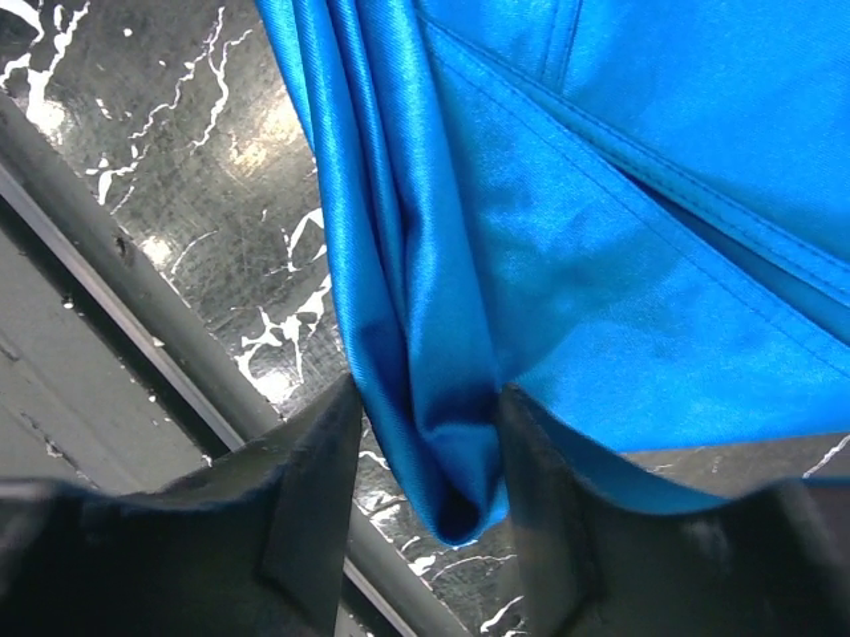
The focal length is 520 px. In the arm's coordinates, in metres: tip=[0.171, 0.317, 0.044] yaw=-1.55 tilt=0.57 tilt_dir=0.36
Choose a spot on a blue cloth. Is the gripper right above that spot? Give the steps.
Blue cloth: at (586, 199)
Where the gripper would land: (424, 391)
Error right in the picture ≈ 0.041 m
Error up in the picture ≈ 0.052 m
Picture right, in the arm's axes = (cos(yaw), sin(yaw)) = (cos(-1.55), sin(-1.55)) = (0.021, -1.000)
Picture up, in the arm's axes = (-sin(yaw), cos(yaw)) = (1.000, 0.021)
Move = error right * picture right + error up * picture up = 0.041 * (0.021, -1.000) + 0.052 * (1.000, 0.021) = (0.053, -0.040) m
Goal = tip + move = (0.171, 0.317) + (0.053, -0.040) = (0.224, 0.277) m
Distance to move = sqrt(0.053^2 + (-0.040)^2) = 0.066 m
Lined up (within 0.02 m)? 0.066 >= 0.02, so no
